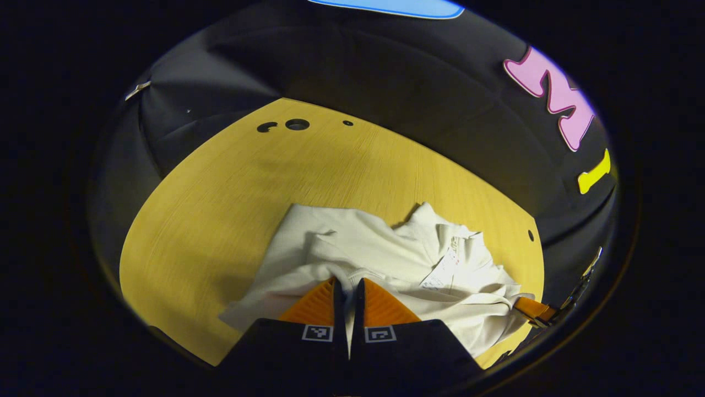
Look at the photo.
camera distance: point column 379, row 148 less than point column 218, row 210?
no

camera distance: point column 319, row 318 less than point column 381, row 198?
yes

camera distance: point column 442, row 274 less than point column 264, row 264?
no

distance camera point column 207, row 155
Answer in cm. Roughly is fine.
around 25 cm

Not the pixel distance, the real one: how far is point column 381, row 198 from point column 319, row 318 (cm)? Roughly is fine.
around 23 cm

